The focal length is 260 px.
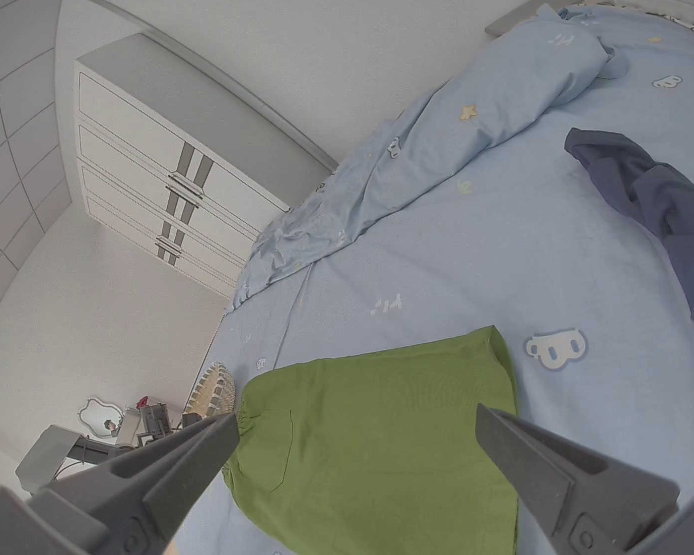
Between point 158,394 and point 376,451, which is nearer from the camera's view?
point 376,451

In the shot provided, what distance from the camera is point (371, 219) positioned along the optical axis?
21.20 inches

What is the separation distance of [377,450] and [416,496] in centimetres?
6.3

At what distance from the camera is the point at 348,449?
25.1 cm

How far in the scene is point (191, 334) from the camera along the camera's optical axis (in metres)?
2.714

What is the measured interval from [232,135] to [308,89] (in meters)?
0.496

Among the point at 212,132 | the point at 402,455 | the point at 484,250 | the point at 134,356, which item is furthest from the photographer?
the point at 134,356

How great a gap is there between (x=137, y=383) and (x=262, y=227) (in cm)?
269.0

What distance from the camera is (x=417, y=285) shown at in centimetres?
34.4

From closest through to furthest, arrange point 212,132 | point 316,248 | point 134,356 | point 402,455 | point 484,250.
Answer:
point 402,455, point 484,250, point 316,248, point 212,132, point 134,356

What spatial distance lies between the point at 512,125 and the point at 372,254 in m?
0.332

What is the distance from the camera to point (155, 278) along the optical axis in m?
2.304

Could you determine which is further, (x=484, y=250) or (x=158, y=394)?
(x=158, y=394)

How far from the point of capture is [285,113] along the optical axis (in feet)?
4.574

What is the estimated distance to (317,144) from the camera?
5.046ft

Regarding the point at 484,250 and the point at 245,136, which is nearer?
the point at 484,250

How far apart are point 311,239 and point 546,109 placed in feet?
1.957

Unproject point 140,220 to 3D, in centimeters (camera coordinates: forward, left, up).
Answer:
(168.8, 163.8, 46.8)

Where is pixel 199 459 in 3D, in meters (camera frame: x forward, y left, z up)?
(0.059, 0.044, -0.053)

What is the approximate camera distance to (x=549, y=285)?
20.2 cm

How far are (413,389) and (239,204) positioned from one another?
56.47 inches

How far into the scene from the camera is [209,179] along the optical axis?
1265 millimetres

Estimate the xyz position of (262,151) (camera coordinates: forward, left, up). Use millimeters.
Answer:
(1325, 472, 710)
